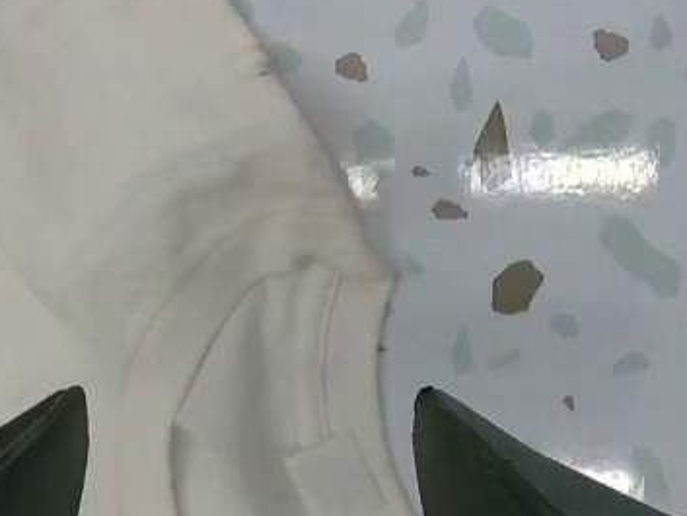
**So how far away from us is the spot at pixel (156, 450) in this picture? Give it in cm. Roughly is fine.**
Roughly 27 cm.

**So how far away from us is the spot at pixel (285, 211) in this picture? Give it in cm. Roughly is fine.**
Roughly 26 cm.

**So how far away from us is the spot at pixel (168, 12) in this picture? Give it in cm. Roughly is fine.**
Roughly 26 cm.

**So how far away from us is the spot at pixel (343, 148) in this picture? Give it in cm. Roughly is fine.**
Roughly 26 cm.

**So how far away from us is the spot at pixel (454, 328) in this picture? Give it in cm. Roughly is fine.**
Roughly 26 cm.

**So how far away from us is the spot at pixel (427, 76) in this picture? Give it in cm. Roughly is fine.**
Roughly 26 cm.

